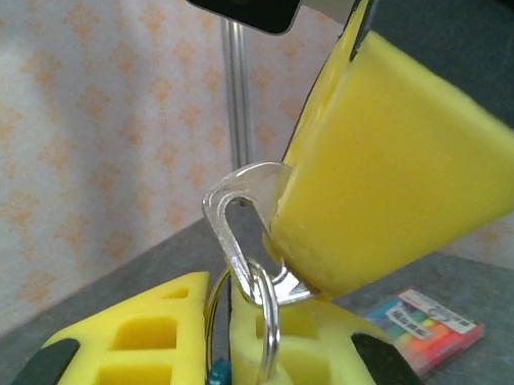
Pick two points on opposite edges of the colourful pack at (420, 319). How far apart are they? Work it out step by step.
Real span ≈ 9.2 cm
Endpoints: (397, 295), (453, 353)
Span in pixels = √((453 - 397)² + (353 - 295)²) = 81 px
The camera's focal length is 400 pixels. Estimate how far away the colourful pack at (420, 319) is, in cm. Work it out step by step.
Distance = focal length · real span / span in pixels = 400 · 9.2 / 81 = 45.4 cm
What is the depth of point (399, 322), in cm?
47.4
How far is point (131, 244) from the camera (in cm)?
71.1
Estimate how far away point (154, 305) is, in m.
0.074
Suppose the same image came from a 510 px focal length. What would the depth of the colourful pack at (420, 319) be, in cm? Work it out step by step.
Distance = focal length · real span / span in pixels = 510 · 9.2 / 81 = 57.9 cm
